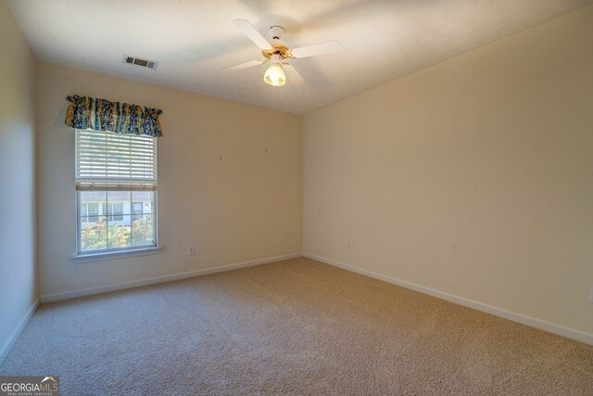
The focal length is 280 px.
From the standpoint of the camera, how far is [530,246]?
251 centimetres

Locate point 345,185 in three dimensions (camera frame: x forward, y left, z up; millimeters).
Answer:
(4332, -756, 187)

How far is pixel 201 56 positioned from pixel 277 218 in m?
2.75

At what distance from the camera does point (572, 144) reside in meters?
2.28

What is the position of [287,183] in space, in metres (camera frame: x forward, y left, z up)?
(4.95, 0.16, 0.26)

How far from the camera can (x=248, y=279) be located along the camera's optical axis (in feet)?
12.6

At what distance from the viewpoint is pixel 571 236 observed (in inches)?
90.2

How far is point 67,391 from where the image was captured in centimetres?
167

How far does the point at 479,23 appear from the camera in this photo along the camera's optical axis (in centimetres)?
239

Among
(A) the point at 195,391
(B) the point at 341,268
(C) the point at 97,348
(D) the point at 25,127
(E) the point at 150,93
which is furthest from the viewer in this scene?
(B) the point at 341,268

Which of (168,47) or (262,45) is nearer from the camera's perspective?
(262,45)

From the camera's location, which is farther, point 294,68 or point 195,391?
point 294,68

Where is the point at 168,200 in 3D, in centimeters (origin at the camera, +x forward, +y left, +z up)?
(375, 173, -4)

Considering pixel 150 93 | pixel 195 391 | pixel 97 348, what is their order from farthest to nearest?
pixel 150 93 → pixel 97 348 → pixel 195 391

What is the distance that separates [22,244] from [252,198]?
2715mm

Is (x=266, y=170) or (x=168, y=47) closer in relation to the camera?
(x=168, y=47)

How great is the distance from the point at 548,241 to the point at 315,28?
2.74 m

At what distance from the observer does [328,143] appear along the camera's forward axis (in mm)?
4605

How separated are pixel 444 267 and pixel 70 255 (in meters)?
4.22

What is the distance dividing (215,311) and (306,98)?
3.14m

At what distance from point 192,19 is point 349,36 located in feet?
4.51

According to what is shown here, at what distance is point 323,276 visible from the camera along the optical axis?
396 cm

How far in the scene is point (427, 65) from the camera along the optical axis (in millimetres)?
3168
